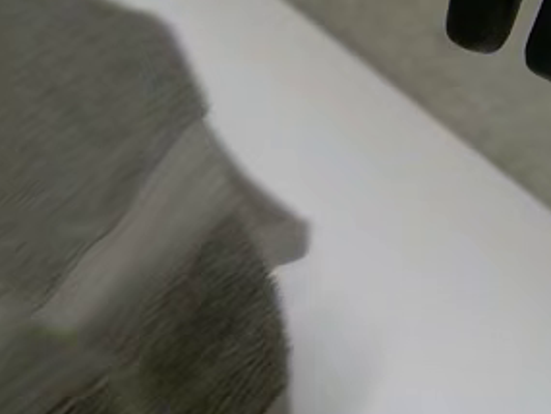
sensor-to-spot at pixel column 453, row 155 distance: 64.6 cm
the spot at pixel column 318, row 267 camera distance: 38.9 cm
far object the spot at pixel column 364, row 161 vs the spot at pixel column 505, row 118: the spot at pixel column 505, row 118
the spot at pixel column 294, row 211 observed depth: 42.2 cm
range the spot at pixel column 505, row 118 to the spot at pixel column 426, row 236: 23.3 cm
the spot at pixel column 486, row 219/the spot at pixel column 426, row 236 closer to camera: the spot at pixel column 426, row 236
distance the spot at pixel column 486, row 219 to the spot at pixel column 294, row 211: 21.1 cm
